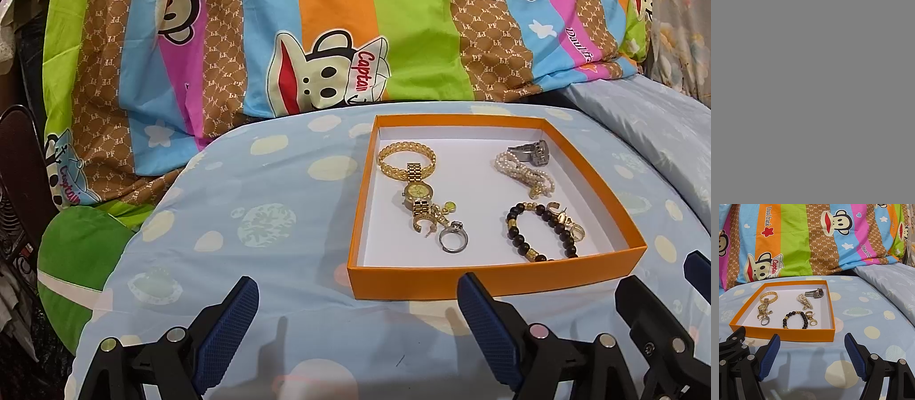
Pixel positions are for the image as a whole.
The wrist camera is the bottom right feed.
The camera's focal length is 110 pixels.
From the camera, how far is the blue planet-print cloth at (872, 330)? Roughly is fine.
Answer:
Approx. 7 inches.
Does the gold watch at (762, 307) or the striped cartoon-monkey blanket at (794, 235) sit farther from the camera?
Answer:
The striped cartoon-monkey blanket.
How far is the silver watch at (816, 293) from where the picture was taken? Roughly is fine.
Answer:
Approx. 12 inches.
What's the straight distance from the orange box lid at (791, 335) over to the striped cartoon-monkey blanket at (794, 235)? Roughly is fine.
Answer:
Approx. 20 inches.
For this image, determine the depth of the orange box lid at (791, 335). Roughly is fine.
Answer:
Approx. 6 inches.
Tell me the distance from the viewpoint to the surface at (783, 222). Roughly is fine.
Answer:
Approx. 18 inches.
